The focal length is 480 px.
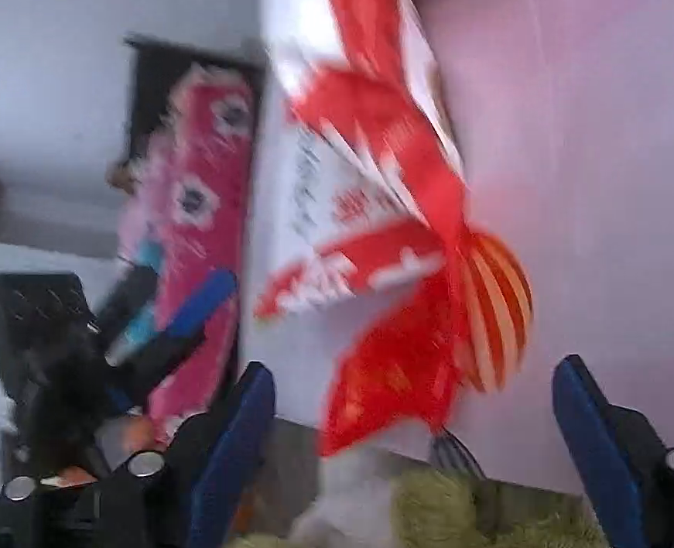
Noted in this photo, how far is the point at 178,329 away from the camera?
26.0cm

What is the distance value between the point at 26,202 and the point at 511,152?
429.0 cm

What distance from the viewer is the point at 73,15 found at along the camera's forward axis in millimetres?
1800

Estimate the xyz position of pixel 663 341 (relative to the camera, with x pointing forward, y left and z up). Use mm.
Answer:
(72, -59, -14)

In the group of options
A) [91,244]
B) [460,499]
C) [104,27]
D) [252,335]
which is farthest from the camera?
[91,244]

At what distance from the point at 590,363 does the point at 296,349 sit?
0.190 metres

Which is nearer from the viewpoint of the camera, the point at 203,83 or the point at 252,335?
the point at 252,335

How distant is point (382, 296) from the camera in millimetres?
182

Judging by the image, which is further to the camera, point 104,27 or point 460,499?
point 104,27

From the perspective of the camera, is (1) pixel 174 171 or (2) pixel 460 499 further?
(1) pixel 174 171

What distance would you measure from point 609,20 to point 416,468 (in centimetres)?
14.2

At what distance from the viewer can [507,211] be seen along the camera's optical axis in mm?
120

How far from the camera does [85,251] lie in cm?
366.0

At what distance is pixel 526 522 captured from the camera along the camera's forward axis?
100mm

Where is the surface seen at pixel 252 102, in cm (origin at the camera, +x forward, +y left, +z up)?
(232.7, 45.6, 87.1)

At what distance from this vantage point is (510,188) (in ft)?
0.393

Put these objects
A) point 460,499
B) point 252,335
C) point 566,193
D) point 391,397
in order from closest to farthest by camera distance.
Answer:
point 566,193 → point 460,499 → point 391,397 → point 252,335

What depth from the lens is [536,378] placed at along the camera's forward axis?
0.103 m

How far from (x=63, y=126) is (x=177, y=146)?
0.979 metres

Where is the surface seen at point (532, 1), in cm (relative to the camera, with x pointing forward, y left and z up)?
(11.7, -5.6, 8.2)

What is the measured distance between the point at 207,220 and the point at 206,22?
36.95 inches

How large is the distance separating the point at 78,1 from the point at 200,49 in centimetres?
70.2

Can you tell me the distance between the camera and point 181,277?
2106 mm
